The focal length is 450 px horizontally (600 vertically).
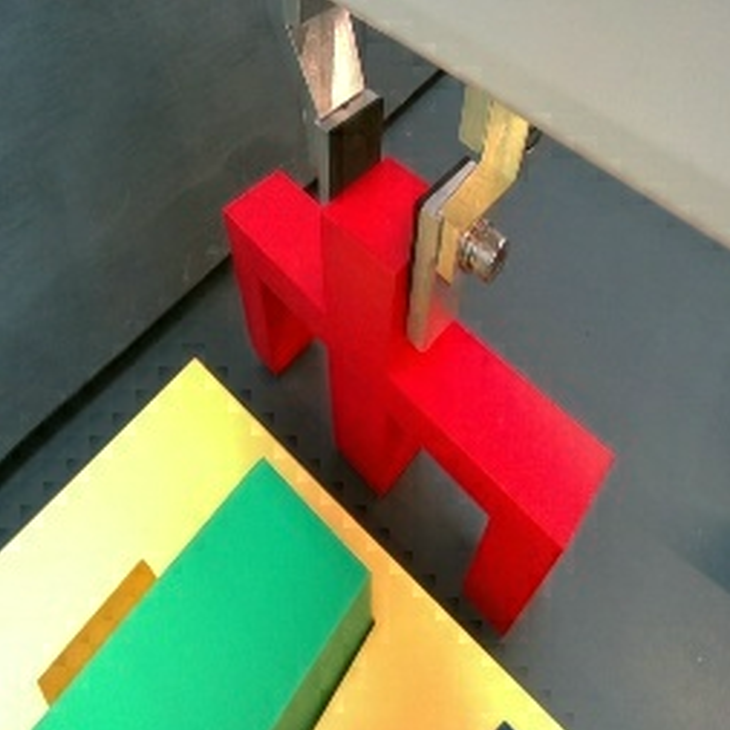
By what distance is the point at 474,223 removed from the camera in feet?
0.386

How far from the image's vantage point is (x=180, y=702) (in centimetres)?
8.9

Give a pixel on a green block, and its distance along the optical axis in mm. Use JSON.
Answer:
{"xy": [229, 618], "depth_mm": 97}

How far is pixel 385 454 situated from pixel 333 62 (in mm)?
116

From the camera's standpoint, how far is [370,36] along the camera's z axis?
0.336 meters

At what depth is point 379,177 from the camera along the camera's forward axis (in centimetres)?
15.2

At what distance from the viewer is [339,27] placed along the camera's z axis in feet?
0.418

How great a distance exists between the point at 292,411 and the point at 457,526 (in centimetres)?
8.9

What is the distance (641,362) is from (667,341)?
0.068 feet

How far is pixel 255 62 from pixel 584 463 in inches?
10.20

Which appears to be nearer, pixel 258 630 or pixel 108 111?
pixel 258 630

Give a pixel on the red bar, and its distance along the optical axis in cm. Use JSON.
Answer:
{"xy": [494, 434], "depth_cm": 14.8}

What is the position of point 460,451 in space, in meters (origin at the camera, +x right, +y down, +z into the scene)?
(0.031, 0.021, 0.146)

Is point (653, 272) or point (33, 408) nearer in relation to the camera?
point (33, 408)

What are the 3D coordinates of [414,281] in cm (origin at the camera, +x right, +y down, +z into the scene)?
(1.4, -1.8, 13.3)

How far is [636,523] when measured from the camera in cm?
19.3

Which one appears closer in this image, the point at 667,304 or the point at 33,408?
the point at 33,408

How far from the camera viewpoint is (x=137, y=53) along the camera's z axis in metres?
0.243

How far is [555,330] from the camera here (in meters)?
0.247
